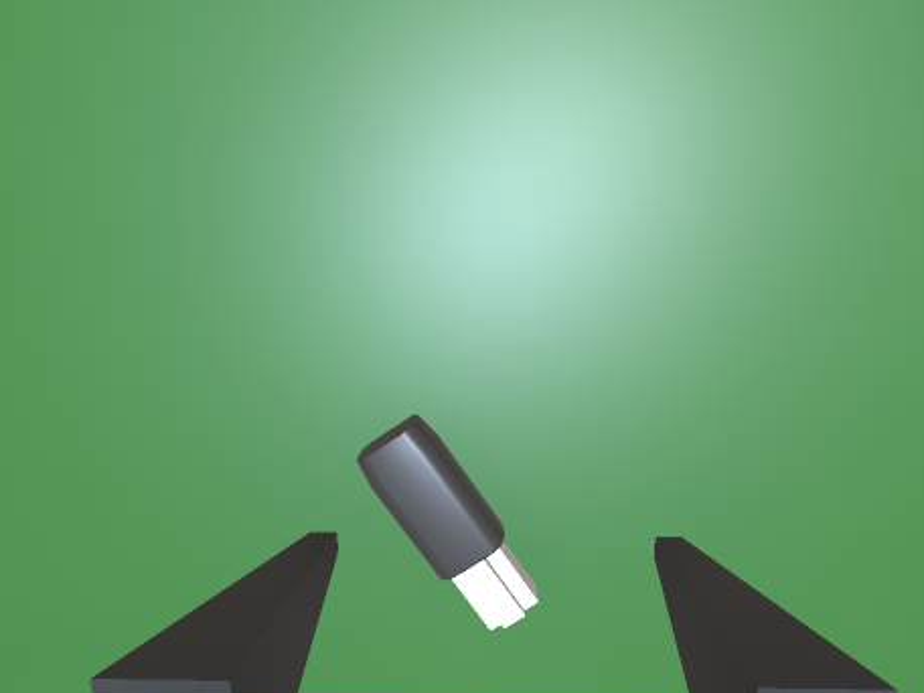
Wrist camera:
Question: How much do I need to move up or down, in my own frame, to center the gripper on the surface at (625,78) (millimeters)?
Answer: up by 88

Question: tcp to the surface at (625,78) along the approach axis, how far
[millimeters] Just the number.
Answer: 13

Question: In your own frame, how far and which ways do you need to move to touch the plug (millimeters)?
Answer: left by 9, up by 7, back by 3

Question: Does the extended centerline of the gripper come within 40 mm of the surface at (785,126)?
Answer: no

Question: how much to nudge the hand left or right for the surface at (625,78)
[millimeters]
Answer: right by 23

